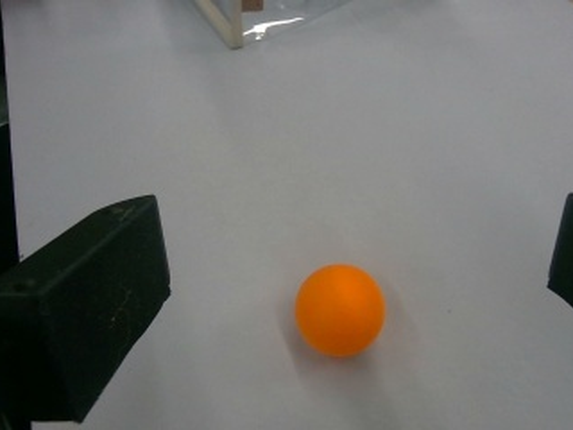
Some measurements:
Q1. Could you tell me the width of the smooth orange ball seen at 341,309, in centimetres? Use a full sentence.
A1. Edge to edge, the smooth orange ball seen at 341,309 spans 3.8 cm.

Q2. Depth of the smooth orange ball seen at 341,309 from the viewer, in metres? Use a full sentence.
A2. Seen from the camera, the smooth orange ball seen at 341,309 lies at a depth of 0.161 m.

